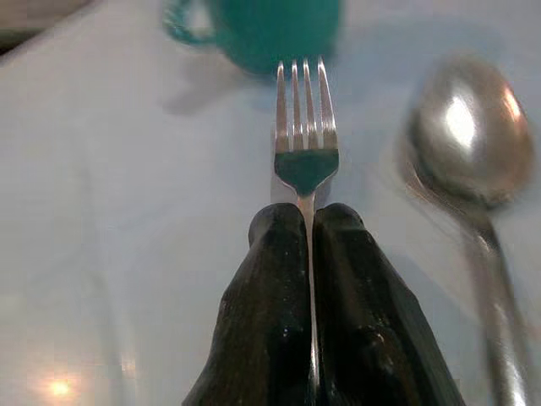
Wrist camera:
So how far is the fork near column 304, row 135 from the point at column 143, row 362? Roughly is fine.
10 centimetres
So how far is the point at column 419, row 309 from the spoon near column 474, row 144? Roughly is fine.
7 centimetres
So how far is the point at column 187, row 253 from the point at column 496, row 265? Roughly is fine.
10 centimetres
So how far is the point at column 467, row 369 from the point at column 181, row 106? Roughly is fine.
17 centimetres
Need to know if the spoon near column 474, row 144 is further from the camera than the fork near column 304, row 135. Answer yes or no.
No
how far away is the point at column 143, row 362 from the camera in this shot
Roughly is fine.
10 centimetres
